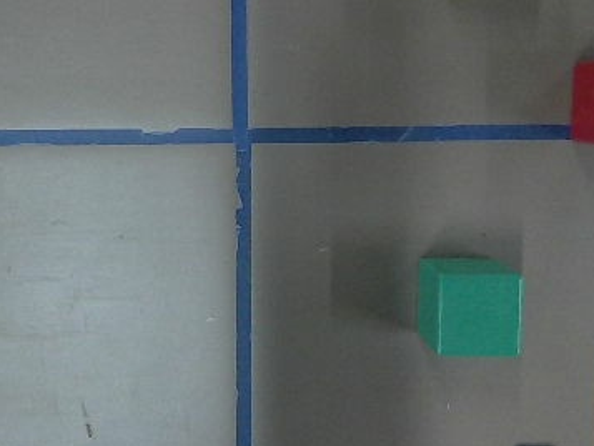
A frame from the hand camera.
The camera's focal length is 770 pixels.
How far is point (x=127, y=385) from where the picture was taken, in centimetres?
About 50 centimetres.
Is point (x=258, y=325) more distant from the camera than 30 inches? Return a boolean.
False
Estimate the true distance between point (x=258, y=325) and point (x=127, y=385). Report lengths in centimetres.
About 9 centimetres.
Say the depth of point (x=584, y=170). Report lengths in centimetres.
About 51 centimetres.
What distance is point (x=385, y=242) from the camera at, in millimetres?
About 503 millimetres.
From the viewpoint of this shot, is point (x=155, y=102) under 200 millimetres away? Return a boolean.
False
